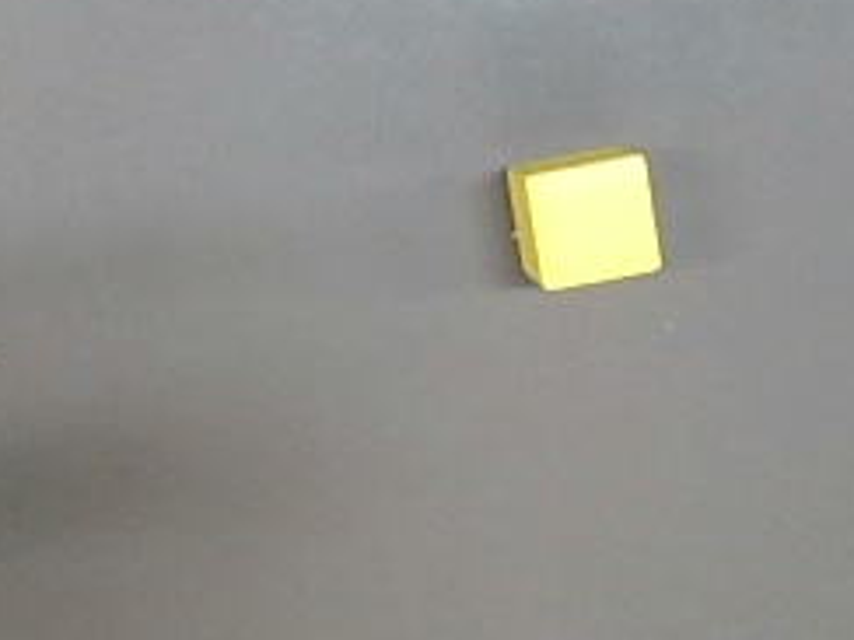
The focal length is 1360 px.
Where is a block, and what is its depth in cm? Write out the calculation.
Pixel: (586, 218)
Endpoints: (511, 233), (656, 206)
Size in pixels = sqrt((656 - 511)^2 + (233 - 206)^2) = 147 px
Physical size ≈ 5.9 cm
Depth = focal length * physical size / size in pixels = 1360 * 5.9 / 147 = 54.6 cm
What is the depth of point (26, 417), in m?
0.608
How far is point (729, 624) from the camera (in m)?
0.617
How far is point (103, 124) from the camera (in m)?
0.589
